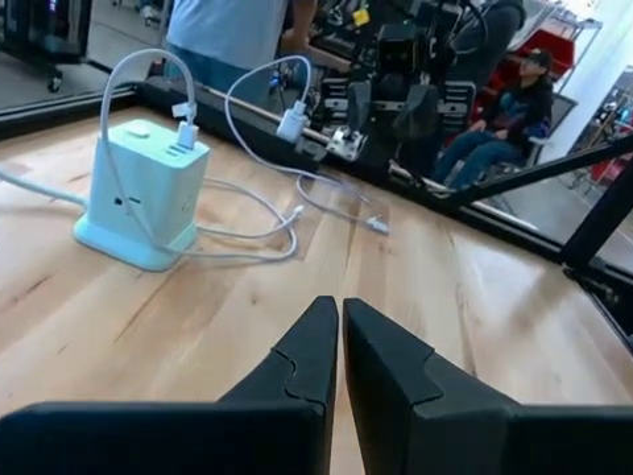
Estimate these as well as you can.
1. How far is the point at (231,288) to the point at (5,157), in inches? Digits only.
9.6
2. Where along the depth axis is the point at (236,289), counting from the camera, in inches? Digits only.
13.6
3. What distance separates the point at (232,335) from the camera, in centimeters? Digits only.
29.9
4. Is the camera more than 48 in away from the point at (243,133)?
nope
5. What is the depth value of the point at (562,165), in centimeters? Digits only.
65.1
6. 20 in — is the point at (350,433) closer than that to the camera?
yep
